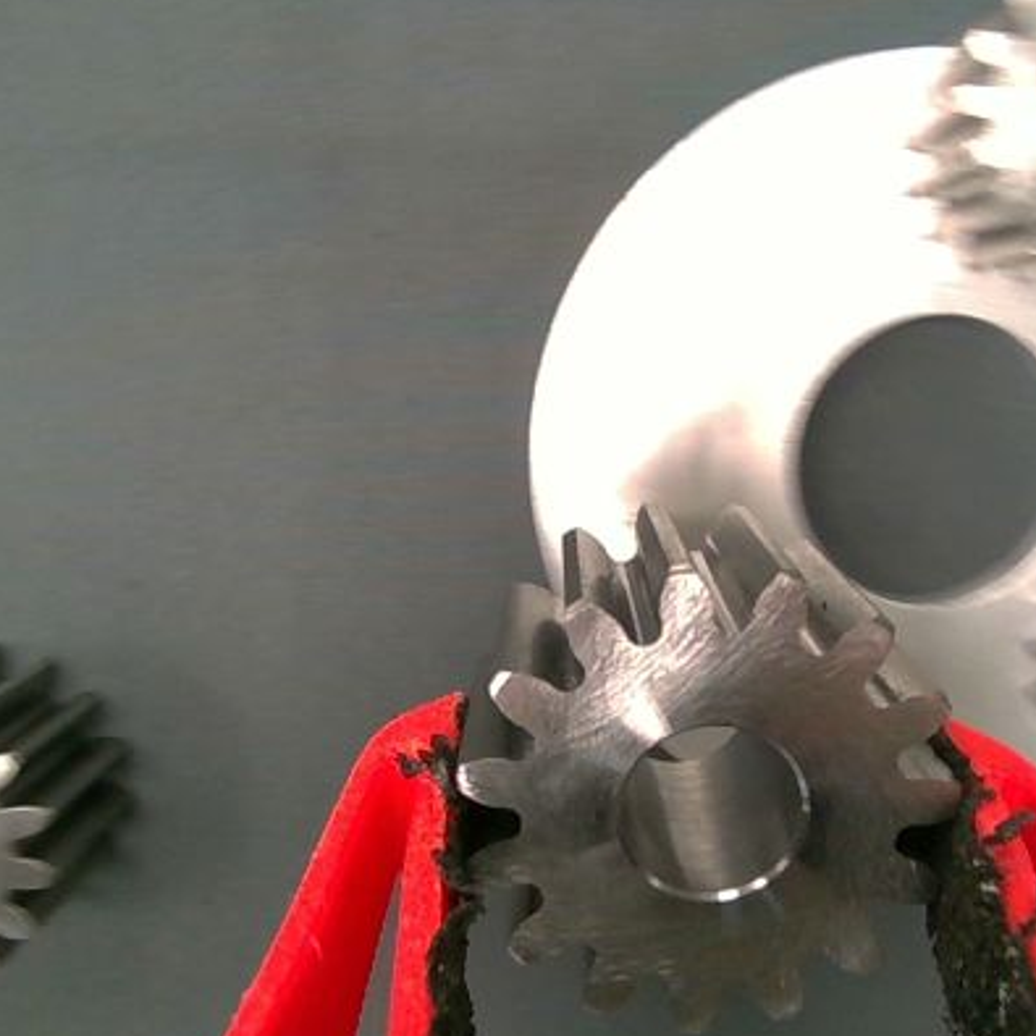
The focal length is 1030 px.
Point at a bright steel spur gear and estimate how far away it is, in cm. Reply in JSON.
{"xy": [712, 793], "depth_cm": 9.3}
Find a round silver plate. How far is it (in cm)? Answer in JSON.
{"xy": [775, 242], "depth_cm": 17.6}
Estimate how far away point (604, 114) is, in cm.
17.9
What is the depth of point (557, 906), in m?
0.085
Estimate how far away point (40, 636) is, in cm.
19.1
